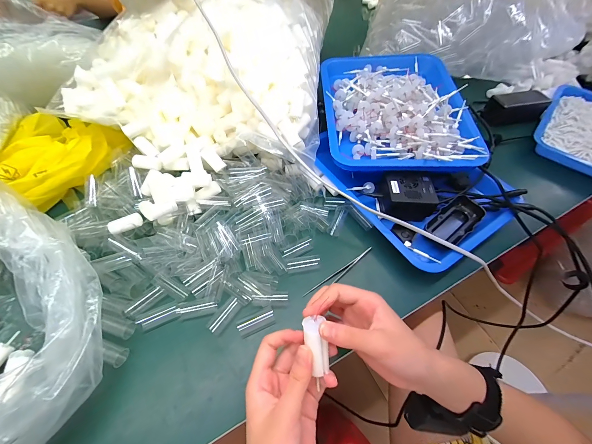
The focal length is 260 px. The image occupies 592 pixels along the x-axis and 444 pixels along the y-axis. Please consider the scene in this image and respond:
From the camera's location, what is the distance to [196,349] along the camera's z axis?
1.073 feet

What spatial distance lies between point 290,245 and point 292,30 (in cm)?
35.2

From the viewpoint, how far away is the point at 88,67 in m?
0.41

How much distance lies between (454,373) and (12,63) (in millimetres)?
827

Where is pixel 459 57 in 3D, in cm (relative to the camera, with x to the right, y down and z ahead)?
(41.6, -41.8, 66.4)

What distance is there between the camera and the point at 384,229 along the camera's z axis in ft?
1.29

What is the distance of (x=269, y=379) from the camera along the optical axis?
0.796 feet

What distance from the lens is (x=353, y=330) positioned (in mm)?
228

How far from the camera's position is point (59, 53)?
0.52 metres

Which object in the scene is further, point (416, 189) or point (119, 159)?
point (119, 159)

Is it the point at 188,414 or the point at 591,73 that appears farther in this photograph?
the point at 591,73

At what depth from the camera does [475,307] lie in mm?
1149

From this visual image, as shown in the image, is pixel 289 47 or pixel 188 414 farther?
pixel 289 47

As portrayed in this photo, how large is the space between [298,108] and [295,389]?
1.218 feet

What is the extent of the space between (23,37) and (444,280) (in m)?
1.00

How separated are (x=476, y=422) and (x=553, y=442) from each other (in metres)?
0.10

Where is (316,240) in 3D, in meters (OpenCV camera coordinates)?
(0.033, 0.029, 0.413)

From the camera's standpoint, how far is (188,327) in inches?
13.40

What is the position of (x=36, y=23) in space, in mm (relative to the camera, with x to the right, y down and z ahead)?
(-590, -452, 594)

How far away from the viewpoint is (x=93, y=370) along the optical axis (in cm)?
28.0

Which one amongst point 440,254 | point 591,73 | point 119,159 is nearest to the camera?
point 440,254

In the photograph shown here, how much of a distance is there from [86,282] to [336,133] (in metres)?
0.42

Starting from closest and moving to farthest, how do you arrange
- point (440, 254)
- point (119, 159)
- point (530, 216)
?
point (440, 254)
point (530, 216)
point (119, 159)
